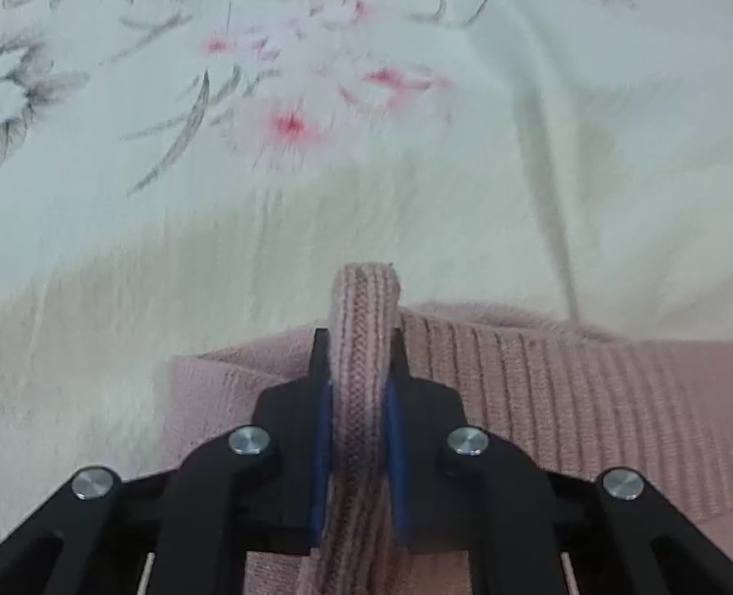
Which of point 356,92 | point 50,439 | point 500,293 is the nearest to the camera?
point 50,439

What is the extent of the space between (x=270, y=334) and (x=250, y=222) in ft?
0.158

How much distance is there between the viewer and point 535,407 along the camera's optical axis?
0.154 meters

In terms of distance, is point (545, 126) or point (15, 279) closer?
point (15, 279)

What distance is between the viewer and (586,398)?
0.527ft

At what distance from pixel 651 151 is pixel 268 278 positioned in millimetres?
223

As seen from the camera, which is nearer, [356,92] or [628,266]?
[628,266]

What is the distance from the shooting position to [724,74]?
288 mm

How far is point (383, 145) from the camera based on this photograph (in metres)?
0.226

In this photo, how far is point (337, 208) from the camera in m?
0.209

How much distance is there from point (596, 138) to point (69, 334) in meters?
0.269

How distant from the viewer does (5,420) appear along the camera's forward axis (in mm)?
147

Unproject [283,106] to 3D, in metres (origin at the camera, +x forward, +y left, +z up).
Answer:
(0.229, 0.040, 0.091)

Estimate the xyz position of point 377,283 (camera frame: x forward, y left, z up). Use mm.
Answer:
(121, -3, 3)

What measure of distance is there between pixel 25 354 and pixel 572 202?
24.6 centimetres

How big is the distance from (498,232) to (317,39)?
0.492 feet

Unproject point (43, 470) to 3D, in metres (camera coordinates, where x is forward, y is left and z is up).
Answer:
(0.143, 0.110, -0.065)

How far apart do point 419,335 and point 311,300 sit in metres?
0.050

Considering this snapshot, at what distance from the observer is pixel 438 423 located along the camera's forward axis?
0.092 meters

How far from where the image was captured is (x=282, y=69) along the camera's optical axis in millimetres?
242

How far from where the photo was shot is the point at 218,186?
0.202 meters

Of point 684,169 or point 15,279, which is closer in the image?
point 15,279

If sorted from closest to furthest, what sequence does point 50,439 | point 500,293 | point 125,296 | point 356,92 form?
point 50,439, point 125,296, point 500,293, point 356,92
